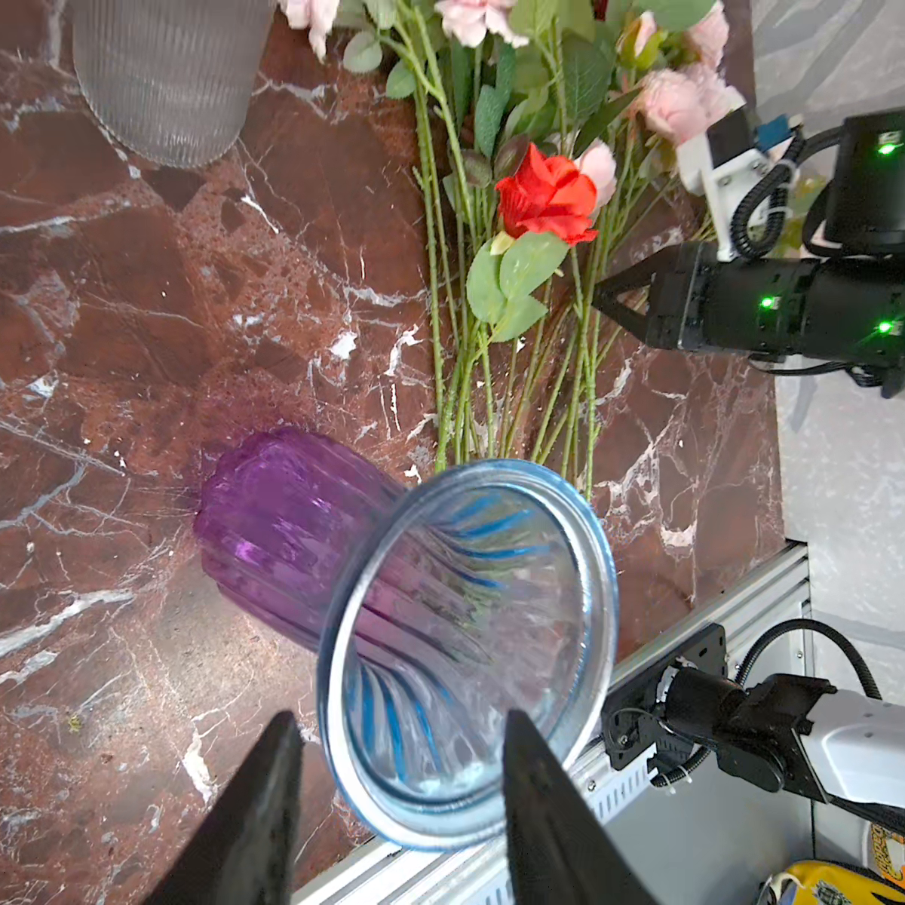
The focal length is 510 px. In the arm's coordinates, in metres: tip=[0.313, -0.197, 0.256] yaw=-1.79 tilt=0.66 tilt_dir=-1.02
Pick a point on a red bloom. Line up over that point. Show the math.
Red bloom: at (547, 196)
Where the gripper would land: (336, 681)
Error right in the image ≈ 0.204 m
Error up in the image ≈ 0.201 m
Image right, in the arm's axes = (cos(yaw), sin(yaw)) = (cos(-1.79), sin(-1.79)) = (-0.217, -0.976)
Image up, in the arm's axes = (-sin(yaw), cos(yaw)) = (0.976, -0.217)
Move = error right × image right + error up × image up = 0.204 × (-0.217, -0.976) + 0.201 × (0.976, -0.217) = (0.152, -0.243) m
Target = tip + move = (0.313, -0.197) + (0.152, -0.243) = (0.465, -0.440) m
Distance to move = √(0.152² + (-0.243)²) = 0.287 m
Lined up to begin with (within 0.02 m)? 0.287 ≥ 0.02, so no
